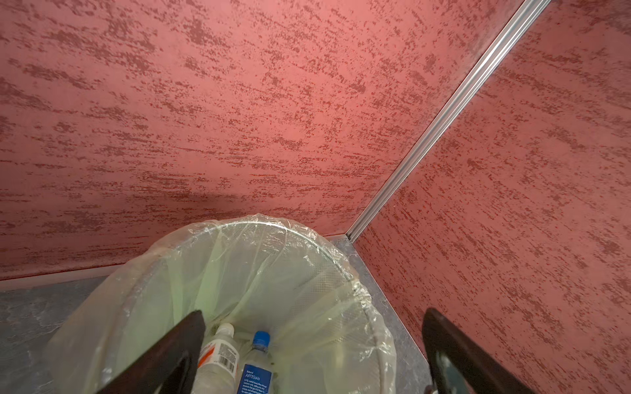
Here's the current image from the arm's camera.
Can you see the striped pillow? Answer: No.
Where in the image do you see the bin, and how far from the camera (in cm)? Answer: (x=254, y=366), 37.0 cm
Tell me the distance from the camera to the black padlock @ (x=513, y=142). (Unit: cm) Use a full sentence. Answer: I'd need a view that shows the black padlock, and this one doesn't.
